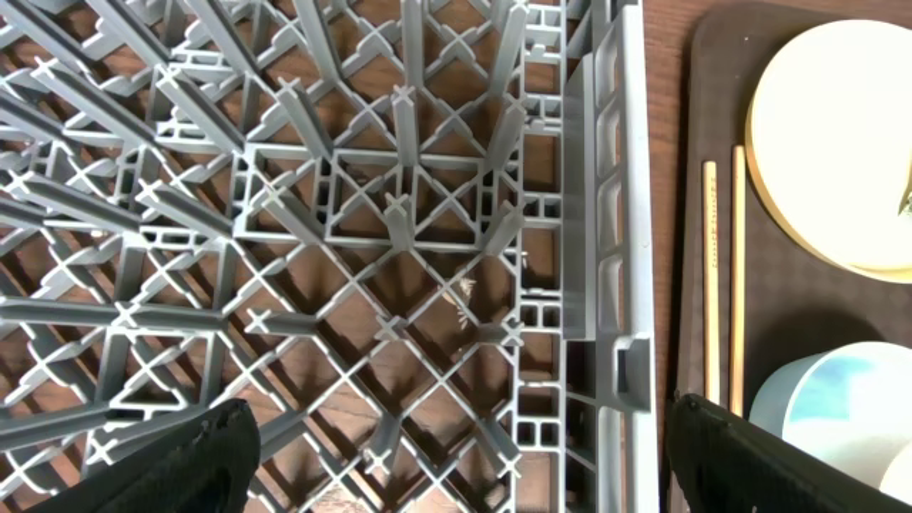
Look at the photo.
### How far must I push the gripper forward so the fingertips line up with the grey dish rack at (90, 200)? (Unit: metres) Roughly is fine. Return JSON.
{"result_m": 0.15}

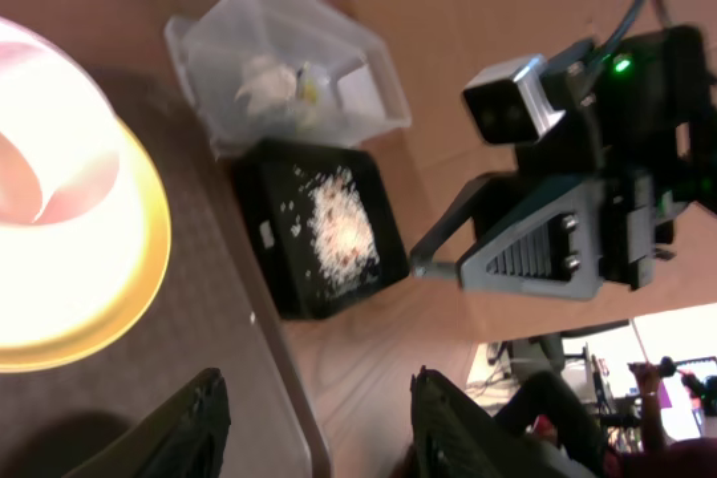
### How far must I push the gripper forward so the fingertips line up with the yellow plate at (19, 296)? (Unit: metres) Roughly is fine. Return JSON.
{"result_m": 0.13}

